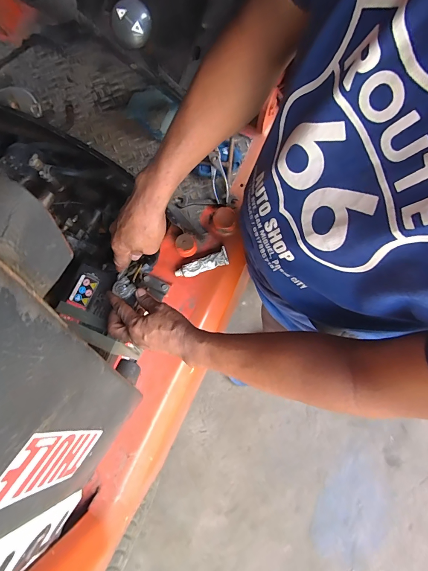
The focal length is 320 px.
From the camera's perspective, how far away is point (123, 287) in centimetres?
51.8

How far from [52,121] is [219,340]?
78.0 centimetres

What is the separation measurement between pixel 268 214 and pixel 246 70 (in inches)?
6.45

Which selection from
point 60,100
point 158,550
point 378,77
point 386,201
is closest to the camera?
point 378,77

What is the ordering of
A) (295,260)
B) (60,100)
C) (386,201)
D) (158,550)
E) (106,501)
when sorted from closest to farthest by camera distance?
(386,201) < (295,260) < (106,501) < (60,100) < (158,550)

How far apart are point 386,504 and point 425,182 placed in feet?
4.478

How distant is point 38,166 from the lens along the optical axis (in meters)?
0.626

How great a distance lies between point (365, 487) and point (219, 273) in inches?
39.11

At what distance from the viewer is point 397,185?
204mm

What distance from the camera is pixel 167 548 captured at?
1.166 meters

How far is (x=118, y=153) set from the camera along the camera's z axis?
803 millimetres

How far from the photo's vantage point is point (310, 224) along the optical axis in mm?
287

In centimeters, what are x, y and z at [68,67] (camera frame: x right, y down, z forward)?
(-39.9, -59.7, 81.2)

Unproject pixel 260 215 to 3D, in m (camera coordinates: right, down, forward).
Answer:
(0.052, -0.080, 0.352)

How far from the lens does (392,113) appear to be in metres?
0.190

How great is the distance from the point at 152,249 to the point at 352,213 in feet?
0.952

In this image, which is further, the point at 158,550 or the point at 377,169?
the point at 158,550

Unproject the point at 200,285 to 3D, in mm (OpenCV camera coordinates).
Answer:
(-34, -4, 767)

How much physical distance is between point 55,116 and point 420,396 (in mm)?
969

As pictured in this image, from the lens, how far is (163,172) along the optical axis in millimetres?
392

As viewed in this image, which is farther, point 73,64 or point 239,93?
point 73,64

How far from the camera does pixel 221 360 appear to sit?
1.363 ft

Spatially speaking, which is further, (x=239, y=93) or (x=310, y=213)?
(x=239, y=93)
